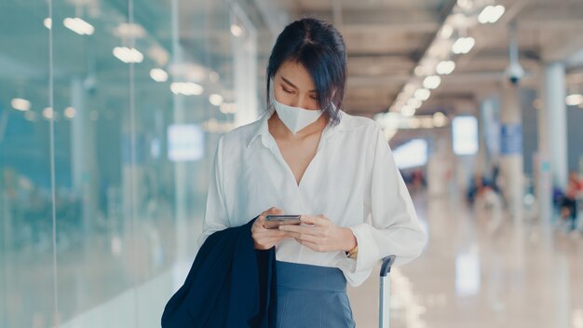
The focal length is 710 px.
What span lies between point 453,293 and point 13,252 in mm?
5675

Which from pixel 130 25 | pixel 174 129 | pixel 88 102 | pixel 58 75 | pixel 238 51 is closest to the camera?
pixel 58 75

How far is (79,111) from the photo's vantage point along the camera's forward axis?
4219 mm

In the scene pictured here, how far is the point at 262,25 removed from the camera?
496 inches

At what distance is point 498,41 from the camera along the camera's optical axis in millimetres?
19438

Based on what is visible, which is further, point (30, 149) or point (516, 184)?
point (516, 184)

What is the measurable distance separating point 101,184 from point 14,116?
1500 millimetres

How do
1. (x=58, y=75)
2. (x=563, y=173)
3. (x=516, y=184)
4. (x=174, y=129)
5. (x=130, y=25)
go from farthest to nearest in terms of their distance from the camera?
(x=516, y=184) > (x=563, y=173) > (x=174, y=129) > (x=130, y=25) > (x=58, y=75)

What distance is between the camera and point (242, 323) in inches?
55.8

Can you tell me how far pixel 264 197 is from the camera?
1.55m

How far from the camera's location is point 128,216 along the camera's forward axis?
17.1 feet

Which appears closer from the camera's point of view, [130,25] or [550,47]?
[130,25]

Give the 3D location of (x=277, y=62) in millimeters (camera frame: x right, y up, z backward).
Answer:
(-29, 216, -1505)

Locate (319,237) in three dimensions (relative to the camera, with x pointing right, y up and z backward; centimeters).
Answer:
(6, -14, -138)

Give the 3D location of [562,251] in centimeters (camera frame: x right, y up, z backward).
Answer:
(454, -146, -1183)

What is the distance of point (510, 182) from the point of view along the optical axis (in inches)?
917

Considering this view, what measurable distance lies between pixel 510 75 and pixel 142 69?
1148 centimetres

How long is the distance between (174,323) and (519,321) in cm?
545

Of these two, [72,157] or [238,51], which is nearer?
[72,157]

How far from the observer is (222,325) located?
1440 mm

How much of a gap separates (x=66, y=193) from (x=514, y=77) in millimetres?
13113

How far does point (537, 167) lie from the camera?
60.5ft

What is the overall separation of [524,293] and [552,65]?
533 inches
